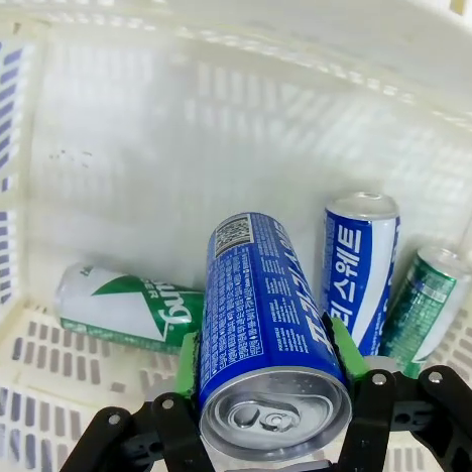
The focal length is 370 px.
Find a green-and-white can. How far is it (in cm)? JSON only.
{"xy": [125, 309], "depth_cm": 24.3}
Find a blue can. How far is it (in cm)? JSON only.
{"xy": [267, 323], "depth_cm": 12.3}
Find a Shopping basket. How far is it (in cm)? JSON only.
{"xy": [129, 130], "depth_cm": 23.5}
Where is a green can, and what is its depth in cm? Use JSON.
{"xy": [423, 303], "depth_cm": 25.5}
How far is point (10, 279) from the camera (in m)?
0.253
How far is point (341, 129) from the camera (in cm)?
24.2
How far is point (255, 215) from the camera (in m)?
0.212
